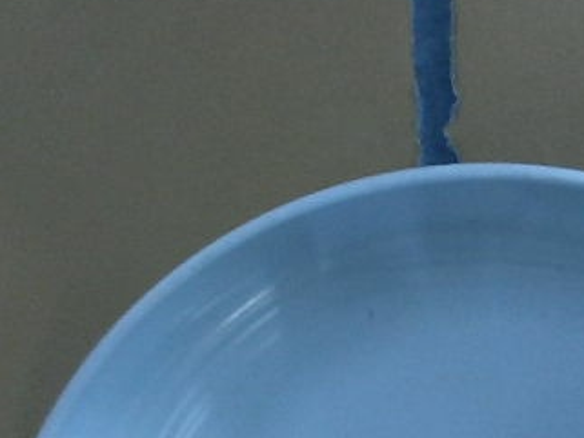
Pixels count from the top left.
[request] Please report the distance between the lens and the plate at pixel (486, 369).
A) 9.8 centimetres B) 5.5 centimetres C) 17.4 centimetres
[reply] C) 17.4 centimetres
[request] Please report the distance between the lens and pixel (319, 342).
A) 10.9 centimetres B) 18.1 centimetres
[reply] B) 18.1 centimetres
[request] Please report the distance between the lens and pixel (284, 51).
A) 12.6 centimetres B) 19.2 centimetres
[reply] B) 19.2 centimetres
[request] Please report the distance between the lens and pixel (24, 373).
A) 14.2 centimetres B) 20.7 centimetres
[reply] B) 20.7 centimetres
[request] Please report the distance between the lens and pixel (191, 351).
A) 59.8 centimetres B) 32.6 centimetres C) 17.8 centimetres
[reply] C) 17.8 centimetres
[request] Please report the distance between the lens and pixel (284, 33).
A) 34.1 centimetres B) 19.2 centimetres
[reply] B) 19.2 centimetres
